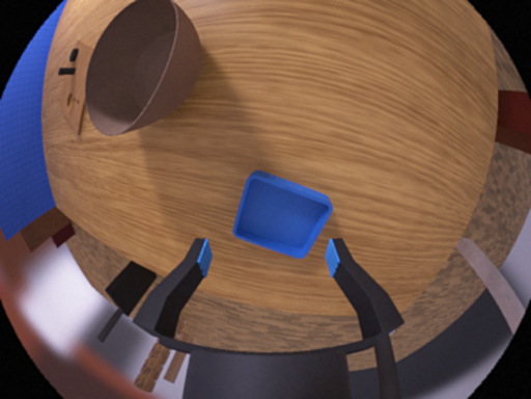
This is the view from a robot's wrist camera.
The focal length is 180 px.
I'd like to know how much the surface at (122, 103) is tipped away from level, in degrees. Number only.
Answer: 72
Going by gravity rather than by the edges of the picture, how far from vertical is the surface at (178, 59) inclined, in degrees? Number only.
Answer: 3
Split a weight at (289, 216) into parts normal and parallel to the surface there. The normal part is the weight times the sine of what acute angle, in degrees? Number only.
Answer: 90
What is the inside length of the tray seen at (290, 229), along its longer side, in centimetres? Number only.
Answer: 8.6
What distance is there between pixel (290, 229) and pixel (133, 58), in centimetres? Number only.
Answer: 31.3
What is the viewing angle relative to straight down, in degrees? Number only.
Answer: 26
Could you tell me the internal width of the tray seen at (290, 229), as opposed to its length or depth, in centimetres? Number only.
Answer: 7.4
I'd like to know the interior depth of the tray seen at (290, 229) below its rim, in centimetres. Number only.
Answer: 1.4
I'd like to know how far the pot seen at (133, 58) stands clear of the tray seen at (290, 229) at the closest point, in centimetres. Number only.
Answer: 10.5
